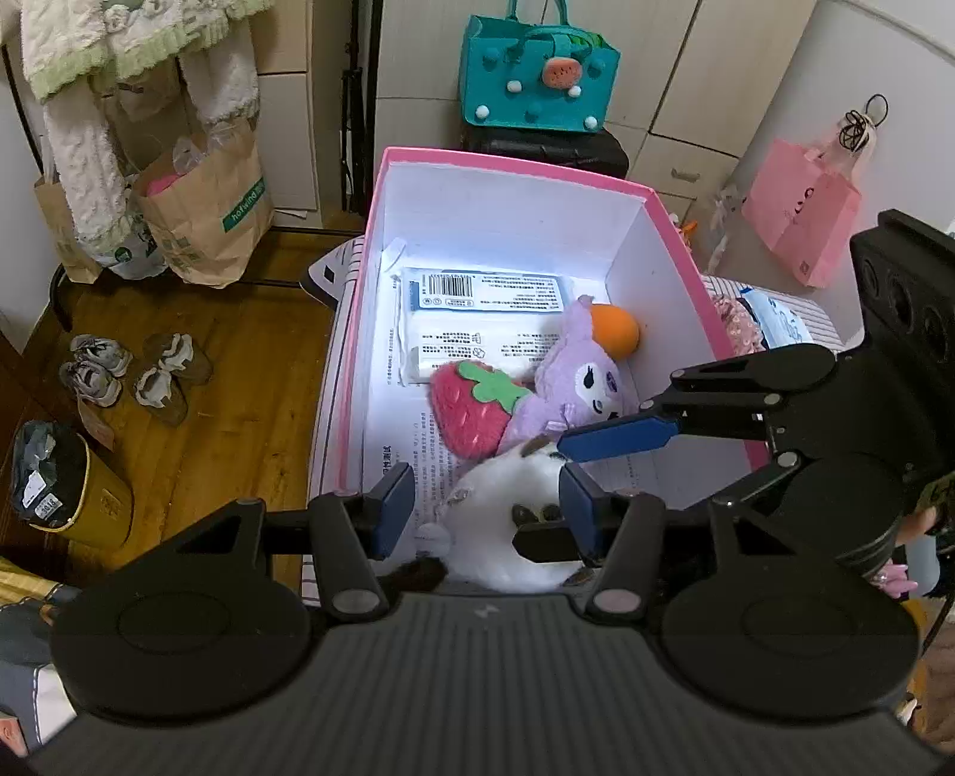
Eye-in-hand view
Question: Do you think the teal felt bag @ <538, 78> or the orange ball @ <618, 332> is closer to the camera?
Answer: the orange ball

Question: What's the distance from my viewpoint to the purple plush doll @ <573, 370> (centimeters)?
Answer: 27.0 centimeters

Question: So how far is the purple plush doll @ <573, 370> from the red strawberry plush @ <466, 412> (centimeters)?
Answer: 7.0 centimeters

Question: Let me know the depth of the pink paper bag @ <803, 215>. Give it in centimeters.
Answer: 79.6 centimeters

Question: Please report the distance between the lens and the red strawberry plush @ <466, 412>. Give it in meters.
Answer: 0.262 meters

